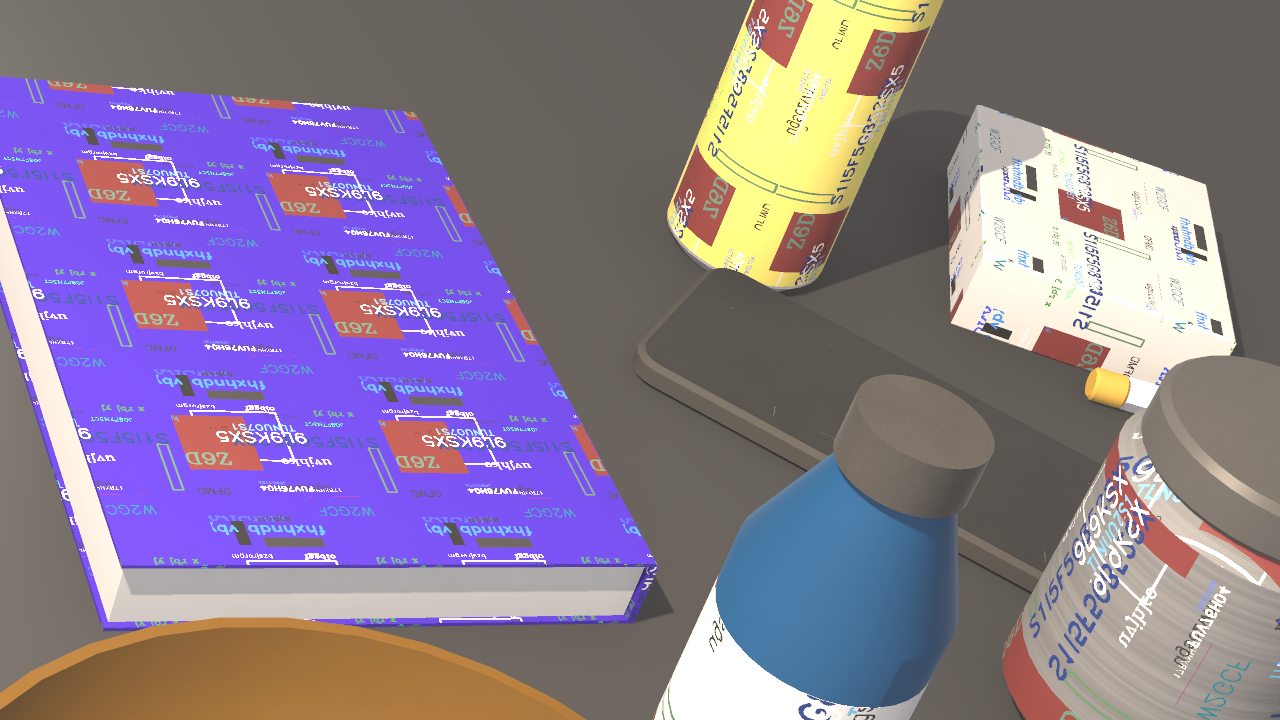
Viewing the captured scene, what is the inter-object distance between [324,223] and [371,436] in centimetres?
9.5

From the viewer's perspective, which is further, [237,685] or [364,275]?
[364,275]

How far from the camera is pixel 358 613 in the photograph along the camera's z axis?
645mm

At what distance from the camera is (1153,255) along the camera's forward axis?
0.882 metres

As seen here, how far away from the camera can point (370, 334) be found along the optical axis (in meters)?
0.710

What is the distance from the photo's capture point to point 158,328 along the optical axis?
68.0 centimetres

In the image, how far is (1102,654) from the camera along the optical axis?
671 mm

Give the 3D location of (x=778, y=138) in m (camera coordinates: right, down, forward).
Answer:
(0.042, -0.067, 0.802)

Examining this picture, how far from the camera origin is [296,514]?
63.9 cm

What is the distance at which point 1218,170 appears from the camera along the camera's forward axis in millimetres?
1024

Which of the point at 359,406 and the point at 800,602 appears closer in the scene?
the point at 800,602

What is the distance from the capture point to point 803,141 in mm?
801

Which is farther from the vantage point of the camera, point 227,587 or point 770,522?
point 227,587

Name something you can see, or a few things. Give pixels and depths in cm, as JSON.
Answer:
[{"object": "bottle", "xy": [843, 572], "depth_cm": 53.7}]

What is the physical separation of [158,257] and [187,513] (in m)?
0.104

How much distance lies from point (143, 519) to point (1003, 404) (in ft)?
1.025

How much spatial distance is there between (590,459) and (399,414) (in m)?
0.052

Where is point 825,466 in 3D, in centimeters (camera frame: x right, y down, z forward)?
(3.8, 2.2, 54.6)
